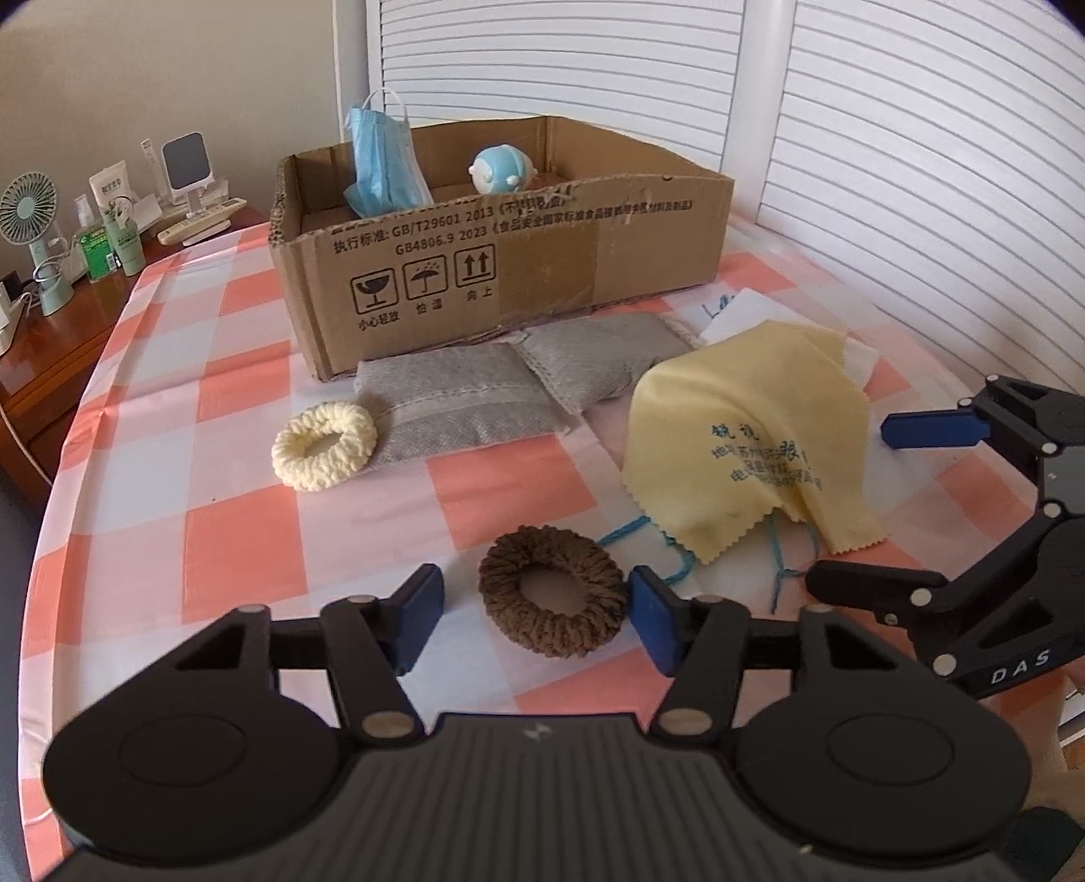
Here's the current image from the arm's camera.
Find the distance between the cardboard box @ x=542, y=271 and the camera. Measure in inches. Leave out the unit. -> 9.5
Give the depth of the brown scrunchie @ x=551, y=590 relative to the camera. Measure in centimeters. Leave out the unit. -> 15.0
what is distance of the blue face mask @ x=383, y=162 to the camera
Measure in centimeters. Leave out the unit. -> 30.2
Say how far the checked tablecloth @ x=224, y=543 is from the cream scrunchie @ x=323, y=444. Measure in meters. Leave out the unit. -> 0.058
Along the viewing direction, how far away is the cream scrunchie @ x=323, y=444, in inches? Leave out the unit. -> 7.6
